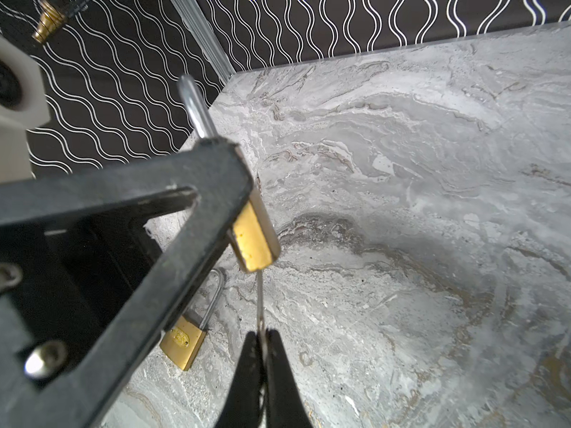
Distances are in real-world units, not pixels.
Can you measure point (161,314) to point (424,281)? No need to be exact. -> 10 inches
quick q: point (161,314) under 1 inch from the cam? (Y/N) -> N
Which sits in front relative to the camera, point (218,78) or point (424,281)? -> point (424,281)
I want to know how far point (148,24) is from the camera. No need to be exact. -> 20 inches
